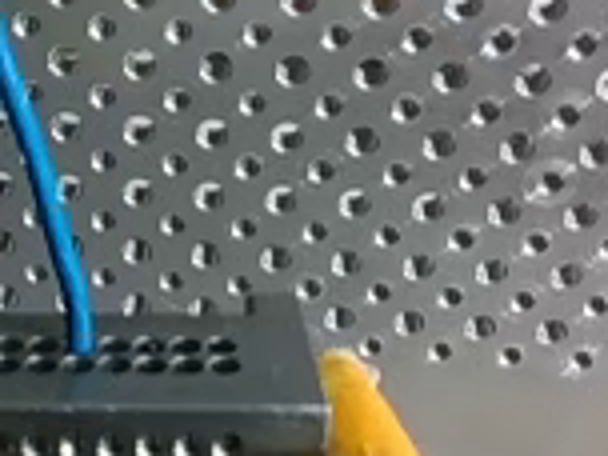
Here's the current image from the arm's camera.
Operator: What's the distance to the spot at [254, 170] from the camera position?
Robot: ~0.331 m
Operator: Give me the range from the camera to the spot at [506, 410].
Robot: ~0.377 m
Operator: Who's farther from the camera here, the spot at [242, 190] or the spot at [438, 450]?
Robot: the spot at [438, 450]
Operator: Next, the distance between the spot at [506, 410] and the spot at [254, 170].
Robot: ~0.111 m
